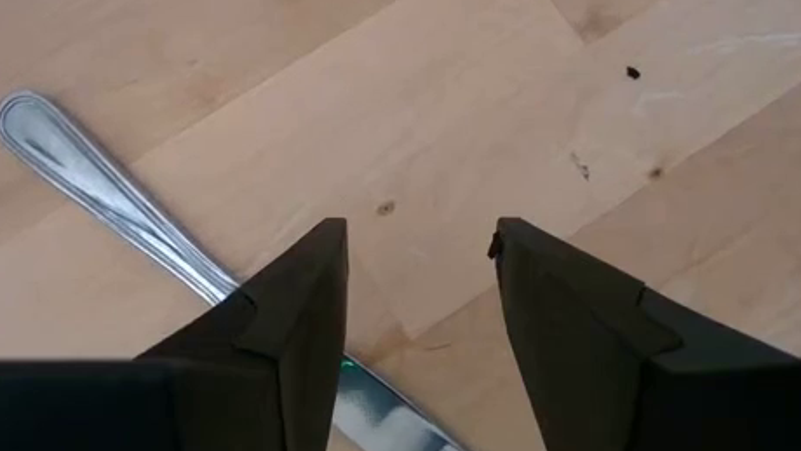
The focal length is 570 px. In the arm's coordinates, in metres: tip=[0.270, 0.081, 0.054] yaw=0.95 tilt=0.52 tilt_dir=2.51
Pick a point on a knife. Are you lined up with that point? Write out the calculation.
Knife: at (380, 422)
Going straight down, the gripper lands at: (403, 249)
Error right in the picture: about -0.007 m
Error up in the picture: about -0.050 m
Picture right, in the arm's axes = (cos(yaw), sin(yaw)) = (cos(0.95), sin(0.95)) = (0.582, 0.813)
Picture up, in the arm's axes = (-sin(yaw), cos(yaw)) = (-0.813, 0.582)
Move = error right * picture right + error up * picture up = -0.007 * (0.582, 0.813) + (-0.050) * (-0.813, 0.582) = (0.037, -0.035) m
Target = tip + move = (0.270, 0.081) + (0.037, -0.035) = (0.307, 0.046) m
Distance to move = sqrt(0.037^2 + (-0.035)^2) = 0.051 m
Lined up (within 0.02 m)? 0.051 >= 0.02, so no
